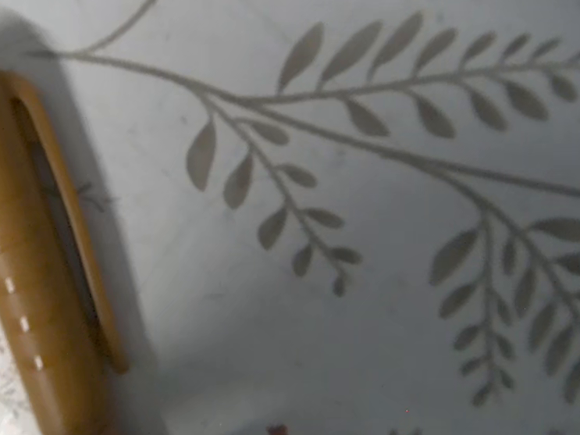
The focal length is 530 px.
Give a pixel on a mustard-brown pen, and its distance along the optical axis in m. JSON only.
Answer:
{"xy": [27, 247], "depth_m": 0.074}

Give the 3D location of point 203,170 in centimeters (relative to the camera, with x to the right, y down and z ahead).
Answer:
(-1.4, -0.7, 8.4)

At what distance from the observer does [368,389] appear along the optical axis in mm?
97

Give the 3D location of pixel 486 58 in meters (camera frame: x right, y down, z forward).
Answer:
(0.027, -0.022, 0.090)

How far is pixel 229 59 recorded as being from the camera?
0.268ft

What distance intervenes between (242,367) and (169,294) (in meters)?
0.017

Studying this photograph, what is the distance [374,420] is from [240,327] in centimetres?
2.7

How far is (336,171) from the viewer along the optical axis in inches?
3.49

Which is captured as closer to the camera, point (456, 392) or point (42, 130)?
point (42, 130)

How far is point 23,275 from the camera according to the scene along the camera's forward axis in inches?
2.92

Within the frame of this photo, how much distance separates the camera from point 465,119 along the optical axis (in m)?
0.091

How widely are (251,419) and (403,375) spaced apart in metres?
0.026

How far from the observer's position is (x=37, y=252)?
0.247ft

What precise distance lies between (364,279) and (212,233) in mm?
26

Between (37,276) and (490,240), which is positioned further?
(490,240)

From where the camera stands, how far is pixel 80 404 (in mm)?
81

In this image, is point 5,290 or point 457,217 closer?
point 5,290

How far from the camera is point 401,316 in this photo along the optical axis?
0.314 ft
